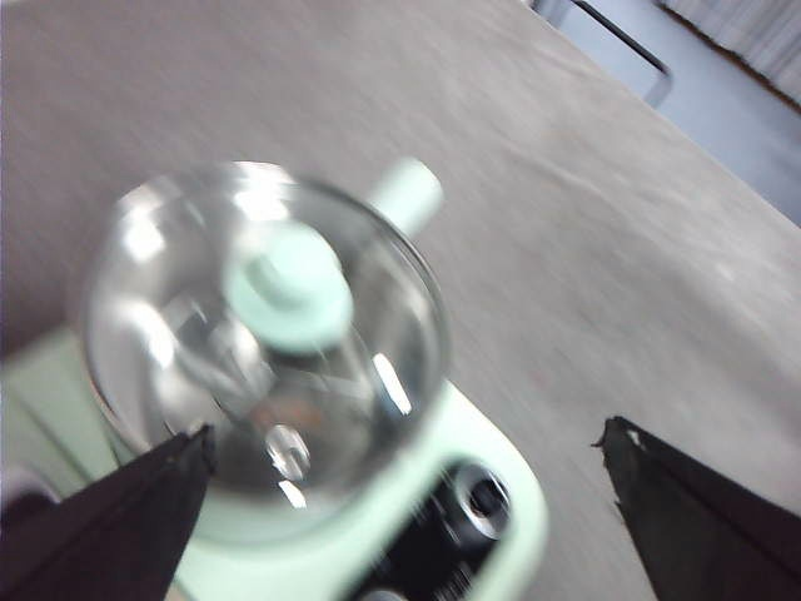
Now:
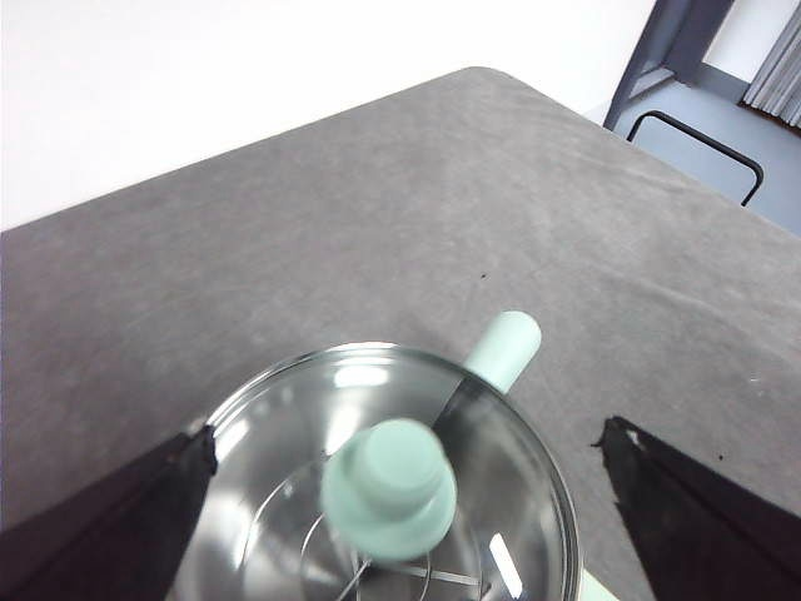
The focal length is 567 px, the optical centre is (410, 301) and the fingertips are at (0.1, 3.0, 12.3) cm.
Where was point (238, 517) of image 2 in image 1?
[149, 325]
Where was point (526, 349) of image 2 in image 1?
[427, 201]
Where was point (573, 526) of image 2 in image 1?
[447, 333]
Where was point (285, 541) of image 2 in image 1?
[194, 346]
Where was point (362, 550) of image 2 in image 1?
[263, 337]
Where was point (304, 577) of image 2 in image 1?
[212, 388]
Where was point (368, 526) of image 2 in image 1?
[269, 318]
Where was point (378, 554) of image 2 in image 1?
[278, 340]
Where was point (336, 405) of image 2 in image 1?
[239, 229]
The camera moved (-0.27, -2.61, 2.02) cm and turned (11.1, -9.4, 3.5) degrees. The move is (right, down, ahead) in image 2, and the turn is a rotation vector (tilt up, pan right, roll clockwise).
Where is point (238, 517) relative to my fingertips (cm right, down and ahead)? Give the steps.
In image 1: (149, 325)
Lens distortion: small
With the camera's turn undone = (149, 325) rotated by (-11.1, 9.4, -3.5) degrees = (254, 446)
Shift in y = 446 - 517 = -71 px
Pixels from centre = 446 - 301 = 145 px
Depth = (focal length * move down - pixels from centre * move ahead) / shift = (567 * (-2.61) - 145 * 2.02) / (-71) = (-1479.87 - 292.9) / (-71) = -1772.77 / (-71) = 25.0 cm
Right of the camera = (x - centre x) * depth / focal length = (238 - 410) * 25.0 / 567 = -7.6 cm
Down from the camera = (y - centre y) * depth / focal length = (517 - 301) * 25.0 / 567 = 9.5 cm
From the fingertips = (right, down, depth) - fingertips = (-7.6, 9.5, 25.0) - (0.1, 3.0, 12.3) = (-7.7, 6.5, 12.7) cm
Is that point where the fingertips would close? no
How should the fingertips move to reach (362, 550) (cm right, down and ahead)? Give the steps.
In image 1: (263, 337)
Lens distortion: small
With the camera's turn undone = (263, 337) rotated by (-11.1, 9.4, -3.5) degrees = (362, 454)
Shift in y = 454 - 550 = -96 px
Pixels from centre = 454 - 301 = 153 px
Depth = (focal length * move down - pixels from centre * move ahead) / shift = (567 * (-2.61) - 153 * 2.02) / (-96) = (-1479.87 - 309.06) / (-96) = -1788.93 / (-96) = 18.6 cm
Right of the camera = (x - centre x) * depth / focal length = (362 - 410) * 18.6 / 567 = -1.6 cm
Down from the camera = (y - centre y) * depth / focal length = (550 - 301) * 18.6 / 567 = 8.2 cm
From the fingertips = (right, down, depth) - fingertips = (-1.6, 8.2, 18.6) - (0.1, 3.0, 12.3) = (-1.7, 5.2, 6.3) cm
Is that point where the fingertips would close? no
